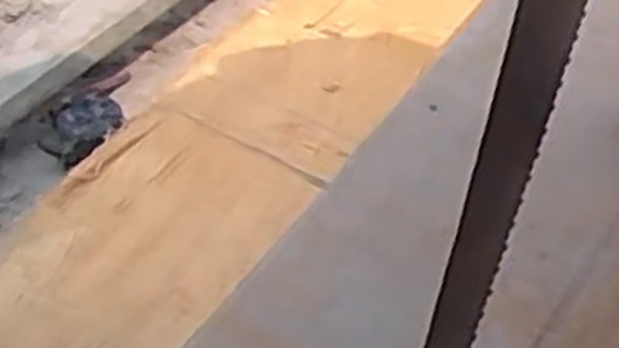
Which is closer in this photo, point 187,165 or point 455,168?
point 455,168

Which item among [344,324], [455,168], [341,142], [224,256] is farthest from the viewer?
[341,142]

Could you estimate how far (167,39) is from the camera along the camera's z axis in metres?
1.06

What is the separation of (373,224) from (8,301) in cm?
31.5

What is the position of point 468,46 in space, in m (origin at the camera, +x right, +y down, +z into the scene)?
(0.103, -0.084, 0.679)

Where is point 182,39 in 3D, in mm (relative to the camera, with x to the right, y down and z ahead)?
(-133, -142, 1062)

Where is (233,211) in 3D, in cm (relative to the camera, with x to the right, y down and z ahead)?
(-6.1, 3.0, 81.0)

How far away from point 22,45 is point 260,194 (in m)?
0.28

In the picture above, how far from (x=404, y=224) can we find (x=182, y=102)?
14.36 inches

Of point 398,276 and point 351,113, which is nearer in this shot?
point 398,276

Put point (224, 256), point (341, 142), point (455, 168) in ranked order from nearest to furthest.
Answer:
1. point (455, 168)
2. point (224, 256)
3. point (341, 142)

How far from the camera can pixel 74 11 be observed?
94.3 cm

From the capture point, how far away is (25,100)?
0.88m

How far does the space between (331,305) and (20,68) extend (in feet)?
1.51

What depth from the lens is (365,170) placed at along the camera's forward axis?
61.6cm

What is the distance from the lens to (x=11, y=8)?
42.93 inches

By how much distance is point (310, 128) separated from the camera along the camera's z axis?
0.88m

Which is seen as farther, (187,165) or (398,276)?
(187,165)

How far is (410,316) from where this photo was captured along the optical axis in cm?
53.5

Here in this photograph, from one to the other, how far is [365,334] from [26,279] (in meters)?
0.34

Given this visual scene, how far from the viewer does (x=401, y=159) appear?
24.41 inches

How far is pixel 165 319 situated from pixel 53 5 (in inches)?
20.08

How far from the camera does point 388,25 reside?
0.97m
